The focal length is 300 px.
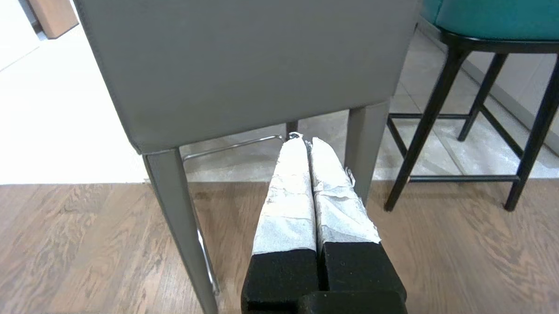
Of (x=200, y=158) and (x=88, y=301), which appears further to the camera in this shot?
(x=200, y=158)

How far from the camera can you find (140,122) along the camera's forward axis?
1.114 ft

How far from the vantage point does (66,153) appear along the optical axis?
46.06 inches

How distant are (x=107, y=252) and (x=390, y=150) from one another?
104.0cm

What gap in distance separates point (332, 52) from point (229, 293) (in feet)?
2.145

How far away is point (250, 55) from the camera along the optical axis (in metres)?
0.335

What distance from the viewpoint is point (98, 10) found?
25.9cm

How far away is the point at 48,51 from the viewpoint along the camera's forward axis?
1966 millimetres

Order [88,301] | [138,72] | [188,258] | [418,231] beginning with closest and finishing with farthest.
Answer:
[138,72]
[188,258]
[88,301]
[418,231]

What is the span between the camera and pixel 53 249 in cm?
85.8

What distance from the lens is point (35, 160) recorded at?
1.147 m

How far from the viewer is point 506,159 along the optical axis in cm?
116.5

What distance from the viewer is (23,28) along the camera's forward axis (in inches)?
68.92

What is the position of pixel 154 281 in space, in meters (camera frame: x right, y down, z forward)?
(-0.332, 0.330, 0.793)

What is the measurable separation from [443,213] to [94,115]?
147.4cm

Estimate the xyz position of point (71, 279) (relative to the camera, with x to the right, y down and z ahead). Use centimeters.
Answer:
(-55.6, 32.8, 79.4)

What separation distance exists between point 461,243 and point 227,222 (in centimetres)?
70.2

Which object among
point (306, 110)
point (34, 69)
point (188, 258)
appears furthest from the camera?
point (34, 69)

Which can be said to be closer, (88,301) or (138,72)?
(138,72)

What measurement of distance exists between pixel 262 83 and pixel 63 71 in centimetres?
186.4

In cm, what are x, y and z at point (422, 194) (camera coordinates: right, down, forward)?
(48.8, 12.8, 102.8)

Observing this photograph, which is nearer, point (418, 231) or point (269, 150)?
point (418, 231)

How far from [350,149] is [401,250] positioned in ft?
1.545
